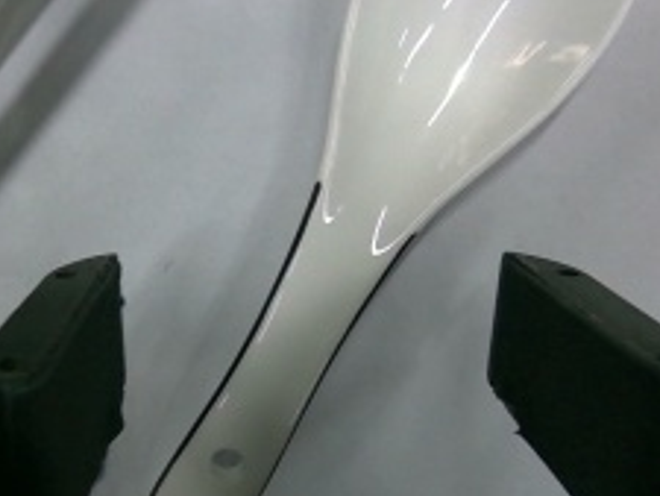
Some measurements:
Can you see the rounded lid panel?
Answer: no
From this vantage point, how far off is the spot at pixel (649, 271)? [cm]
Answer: about 12.6 cm
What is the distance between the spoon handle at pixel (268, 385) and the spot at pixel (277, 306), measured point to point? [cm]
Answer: about 1.5 cm
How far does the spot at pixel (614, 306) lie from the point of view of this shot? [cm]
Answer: about 8.1 cm
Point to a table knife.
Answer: not in view
